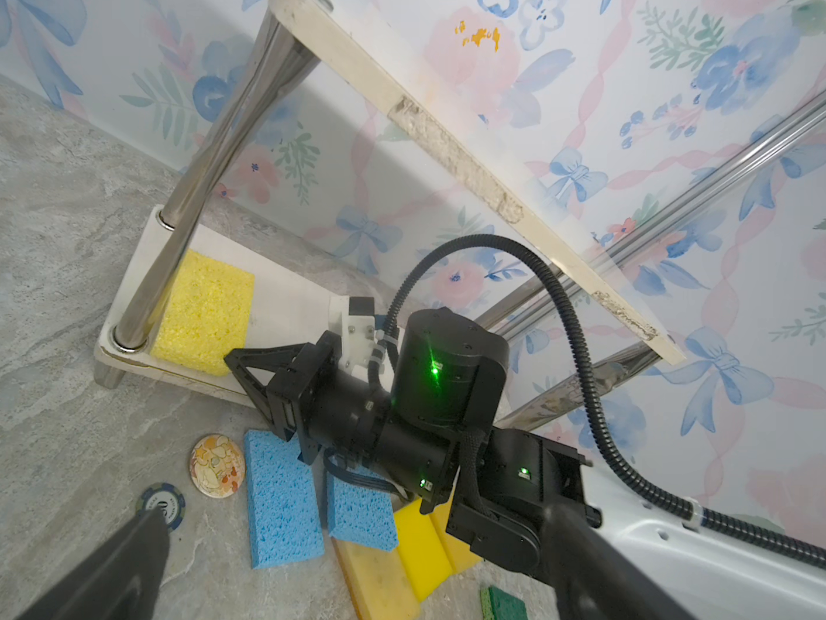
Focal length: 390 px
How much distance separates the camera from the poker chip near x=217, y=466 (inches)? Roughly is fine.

Roughly 15 inches from the viewpoint.

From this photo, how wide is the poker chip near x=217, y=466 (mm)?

About 53 millimetres across.

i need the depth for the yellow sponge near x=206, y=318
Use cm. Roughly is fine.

38 centimetres from the camera.

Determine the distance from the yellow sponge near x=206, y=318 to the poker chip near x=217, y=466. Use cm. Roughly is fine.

Roughly 14 centimetres.

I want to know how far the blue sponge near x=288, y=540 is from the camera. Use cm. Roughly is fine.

Its depth is about 38 centimetres.

